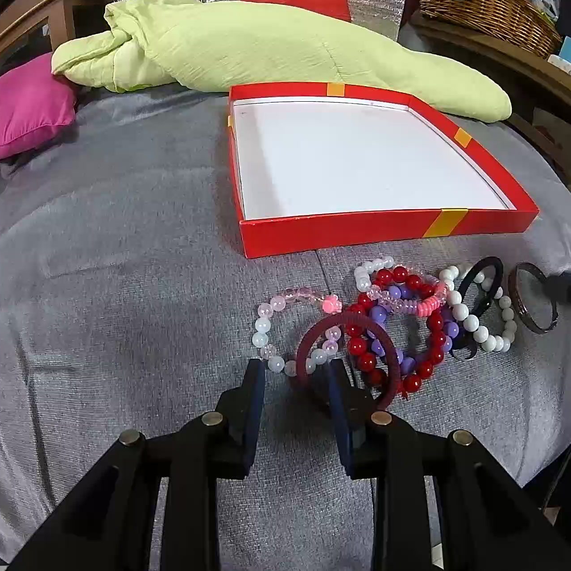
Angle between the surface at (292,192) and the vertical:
89°
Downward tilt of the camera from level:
58°
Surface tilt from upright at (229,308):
90°
